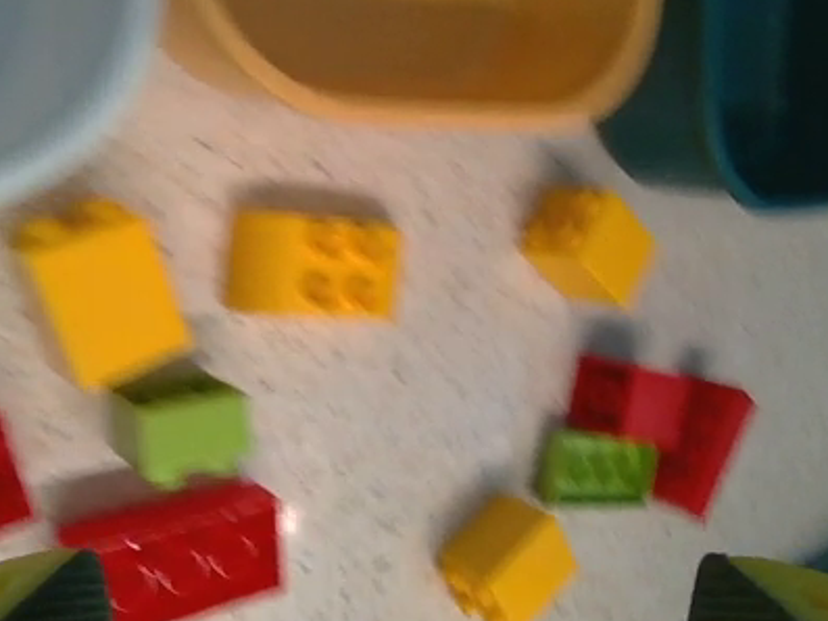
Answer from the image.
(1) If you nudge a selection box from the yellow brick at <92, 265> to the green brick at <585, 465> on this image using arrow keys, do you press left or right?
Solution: right
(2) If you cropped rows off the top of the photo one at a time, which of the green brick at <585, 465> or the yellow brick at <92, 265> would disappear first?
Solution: the yellow brick
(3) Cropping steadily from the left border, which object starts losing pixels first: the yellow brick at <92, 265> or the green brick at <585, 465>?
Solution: the yellow brick
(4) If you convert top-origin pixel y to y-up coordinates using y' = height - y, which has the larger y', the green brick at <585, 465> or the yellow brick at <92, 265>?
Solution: the yellow brick
